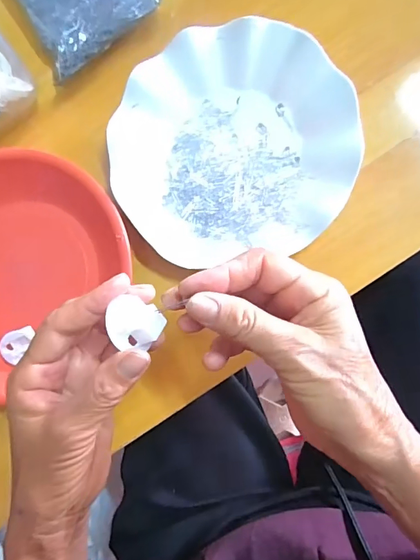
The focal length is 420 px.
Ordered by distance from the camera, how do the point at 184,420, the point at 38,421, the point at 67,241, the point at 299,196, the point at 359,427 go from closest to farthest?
the point at 359,427 < the point at 38,421 < the point at 299,196 < the point at 67,241 < the point at 184,420

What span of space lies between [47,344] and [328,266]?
20.6 cm

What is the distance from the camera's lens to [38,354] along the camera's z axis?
224 mm

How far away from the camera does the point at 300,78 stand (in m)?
0.316

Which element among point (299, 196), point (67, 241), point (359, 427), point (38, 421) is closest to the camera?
point (359, 427)

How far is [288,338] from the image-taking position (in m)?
0.205

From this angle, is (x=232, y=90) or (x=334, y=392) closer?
(x=334, y=392)

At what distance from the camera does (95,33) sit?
1.113 ft

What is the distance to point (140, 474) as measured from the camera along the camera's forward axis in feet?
1.354

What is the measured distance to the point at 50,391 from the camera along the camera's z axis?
0.233 metres

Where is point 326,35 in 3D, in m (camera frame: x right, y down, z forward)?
(0.092, -0.193, 0.331)

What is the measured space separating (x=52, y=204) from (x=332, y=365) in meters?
0.258

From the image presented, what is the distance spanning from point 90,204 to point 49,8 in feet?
0.535

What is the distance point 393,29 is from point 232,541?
1.372ft

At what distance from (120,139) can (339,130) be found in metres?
0.166

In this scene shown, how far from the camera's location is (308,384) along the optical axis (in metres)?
0.203

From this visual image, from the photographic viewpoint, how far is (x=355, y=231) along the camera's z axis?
32.1cm

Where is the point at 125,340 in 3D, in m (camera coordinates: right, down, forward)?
(-0.044, 0.032, 0.221)

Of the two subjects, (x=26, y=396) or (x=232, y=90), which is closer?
(x=26, y=396)

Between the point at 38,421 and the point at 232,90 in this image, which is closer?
the point at 38,421

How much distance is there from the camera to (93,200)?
0.323 meters

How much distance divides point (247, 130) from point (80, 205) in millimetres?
144

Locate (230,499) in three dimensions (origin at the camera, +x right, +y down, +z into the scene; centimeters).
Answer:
(2.0, 20.6, 39.3)
